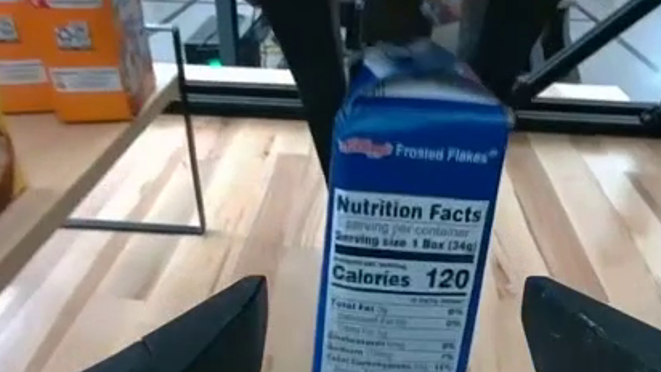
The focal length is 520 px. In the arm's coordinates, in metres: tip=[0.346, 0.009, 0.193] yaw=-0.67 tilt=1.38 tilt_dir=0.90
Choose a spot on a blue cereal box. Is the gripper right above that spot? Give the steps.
Blue cereal box: at (403, 265)
Going straight down, the gripper lands: below the picture
Gap right in the picture ~ 0.002 m
Gap up in the picture ~ 0.017 m
Picture right, in the arm's axes = (cos(yaw), sin(yaw)) = (cos(-0.67), sin(-0.67)) = (0.784, -0.621)
Picture up, in the arm's axes = (-sin(yaw), cos(yaw)) = (0.621, 0.784)
Move = gap right * picture right + gap up * picture up = 0.002 * (0.784, -0.621) + 0.017 * (0.621, 0.784) = (0.012, 0.012) m
New position = tip + move = (0.346, 0.009) + (0.012, 0.012) = (0.358, 0.021) m
Distance to move = sqrt(0.012**2 + 0.012**2) = 0.017 m
Lined up (within 0.02 m)? 0.017 < 0.02, so yes
